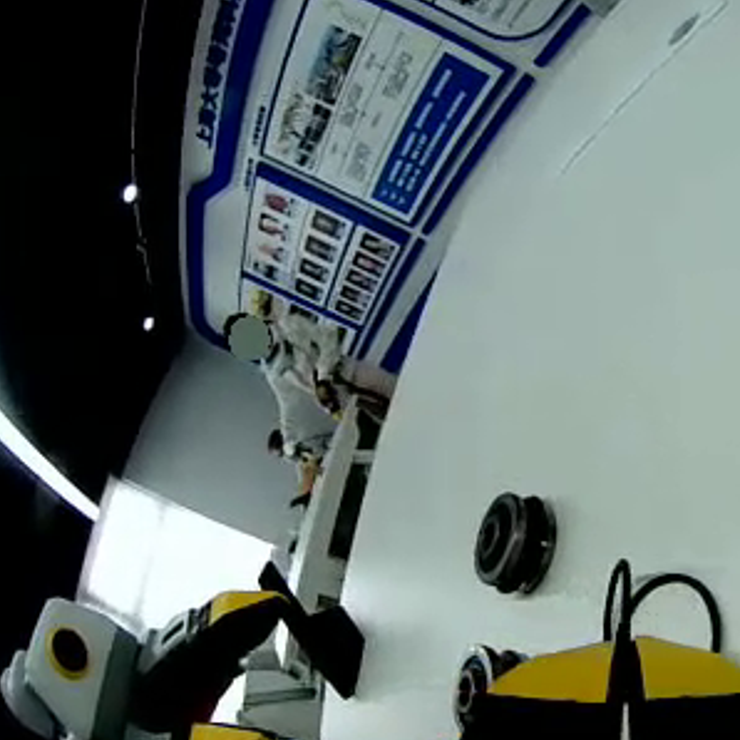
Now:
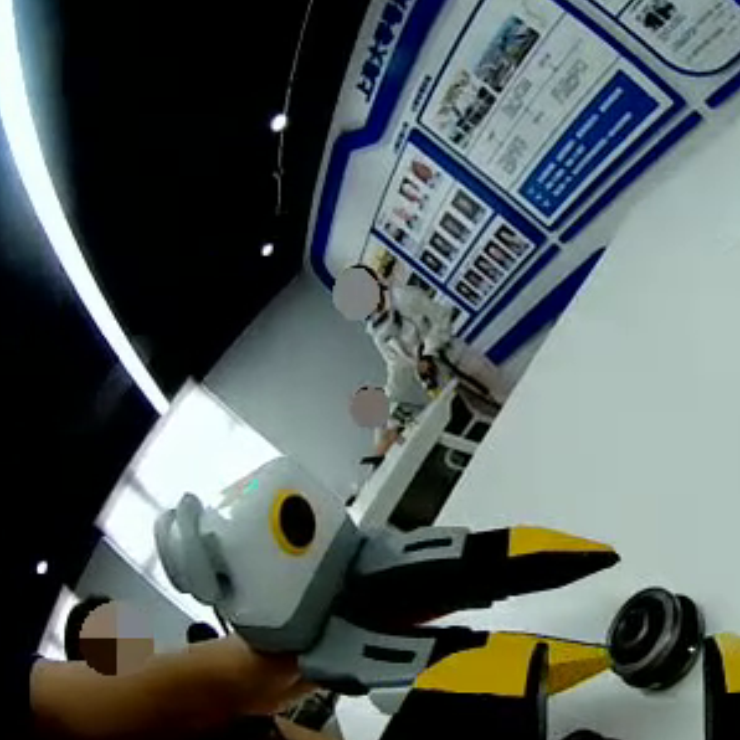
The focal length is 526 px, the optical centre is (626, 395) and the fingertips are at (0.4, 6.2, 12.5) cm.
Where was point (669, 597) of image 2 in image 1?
[514, 499]
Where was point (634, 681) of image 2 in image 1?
[503, 587]
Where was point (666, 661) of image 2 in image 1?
[522, 558]
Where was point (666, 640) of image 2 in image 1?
[516, 537]
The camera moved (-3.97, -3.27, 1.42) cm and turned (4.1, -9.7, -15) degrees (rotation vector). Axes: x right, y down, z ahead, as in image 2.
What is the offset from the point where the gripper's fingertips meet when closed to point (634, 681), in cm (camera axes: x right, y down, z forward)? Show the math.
Match in image 1: (503, 587)
Lens distortion: too large to triangulate
Depth: about 18.8 cm
Right of the camera: about 0.3 cm
Down from the camera: about 11.4 cm
From the fingertips = (right, down, depth) - fingertips = (0.3, 11.4, 18.8) - (0.4, 6.2, 12.5) = (-0.1, 5.2, 6.3) cm
Between the fingers? no
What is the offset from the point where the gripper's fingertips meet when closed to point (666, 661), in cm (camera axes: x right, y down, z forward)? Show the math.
Match in image 1: (522, 558)
Lens distortion: too large to triangulate
Depth: about 18.3 cm
Right of the camera: about 1.5 cm
Down from the camera: about 10.2 cm
From the fingertips = (right, down, depth) - fingertips = (1.5, 10.2, 18.3) - (0.4, 6.2, 12.5) = (1.1, 4.0, 5.8) cm
Between the fingers? no
